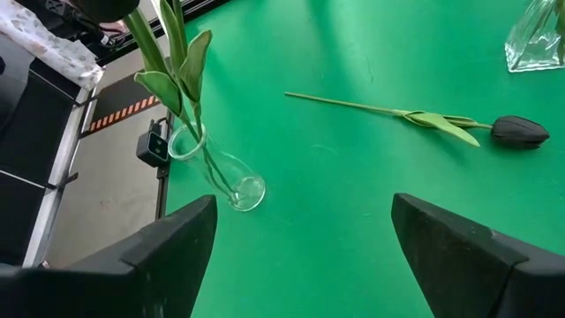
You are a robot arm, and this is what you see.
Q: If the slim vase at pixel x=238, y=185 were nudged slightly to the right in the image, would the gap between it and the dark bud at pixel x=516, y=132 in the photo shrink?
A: yes
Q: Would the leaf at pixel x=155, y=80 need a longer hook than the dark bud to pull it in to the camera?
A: no
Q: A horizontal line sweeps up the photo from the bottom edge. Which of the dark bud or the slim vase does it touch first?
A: the slim vase
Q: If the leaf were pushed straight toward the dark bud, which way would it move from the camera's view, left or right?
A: right
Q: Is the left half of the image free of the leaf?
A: no
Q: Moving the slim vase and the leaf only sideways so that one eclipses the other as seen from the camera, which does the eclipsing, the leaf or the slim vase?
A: the leaf
